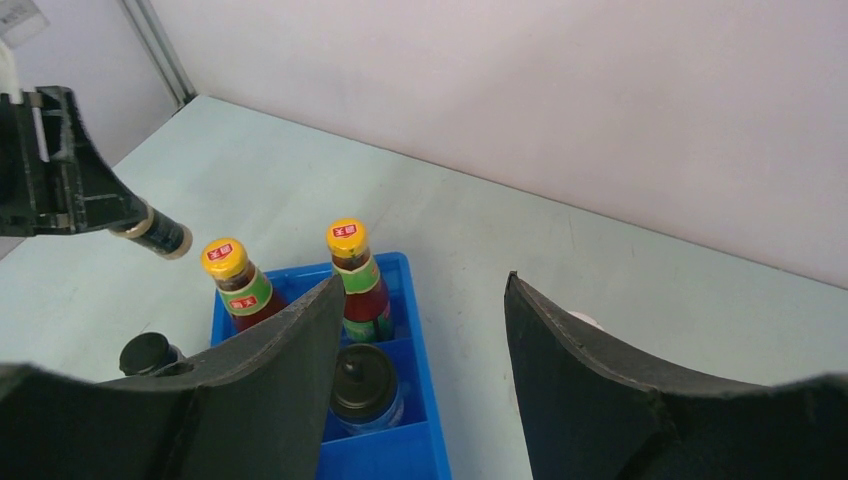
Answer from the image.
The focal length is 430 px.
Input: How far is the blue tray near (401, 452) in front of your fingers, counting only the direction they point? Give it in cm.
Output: Approx. 2.1 cm.
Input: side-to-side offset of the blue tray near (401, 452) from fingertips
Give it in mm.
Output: Roughly 24 mm to the left.
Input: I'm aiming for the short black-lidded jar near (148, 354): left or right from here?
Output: Left, that's it.
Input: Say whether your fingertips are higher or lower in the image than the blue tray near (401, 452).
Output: The fingertips are higher in the image.
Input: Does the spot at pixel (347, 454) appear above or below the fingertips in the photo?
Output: The spot at pixel (347, 454) appears below the fingertips in the photo.
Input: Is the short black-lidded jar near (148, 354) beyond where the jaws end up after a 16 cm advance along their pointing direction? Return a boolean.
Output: false
